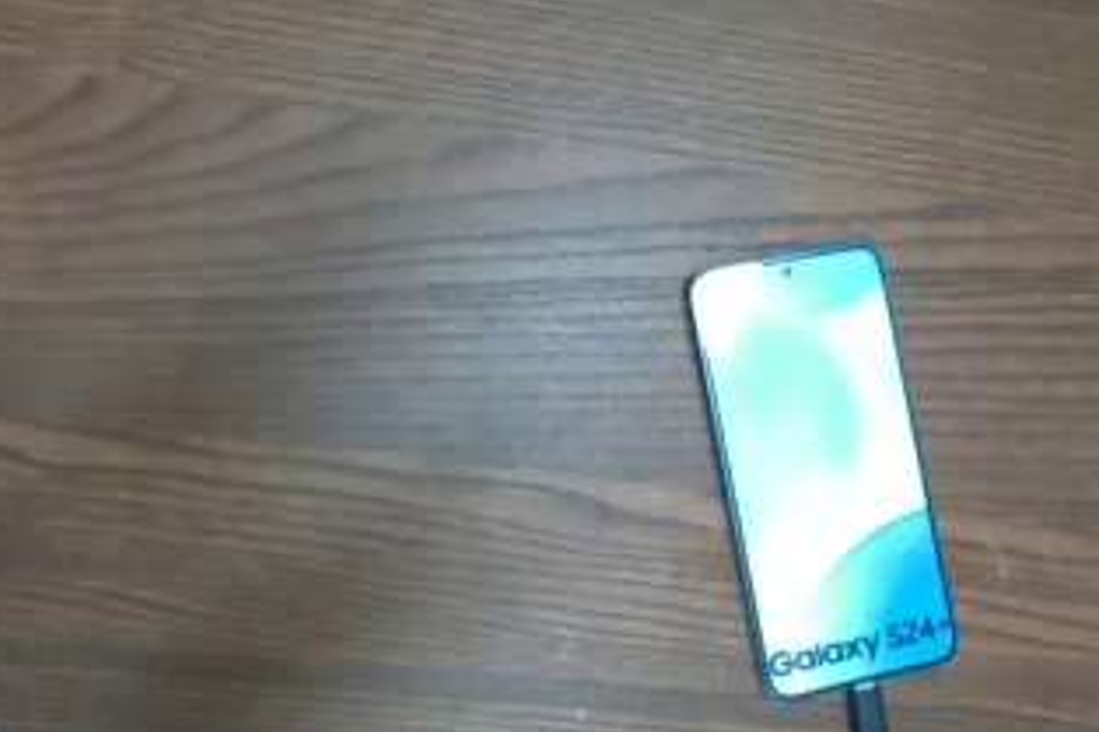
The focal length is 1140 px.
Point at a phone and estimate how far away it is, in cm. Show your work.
Pixel: (820, 471)
Edge pixels: (782, 258), (865, 681)
Apparent span = √((865 − 782)² + (681 − 258)²) = 431 px
Physical span ≈ 15.7 cm
Depth = focal length × physical span ÷ apparent span = 1140 × 15.7 ÷ 431 = 41.5 cm
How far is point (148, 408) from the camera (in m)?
0.388
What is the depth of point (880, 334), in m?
0.420
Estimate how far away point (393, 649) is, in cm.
39.6
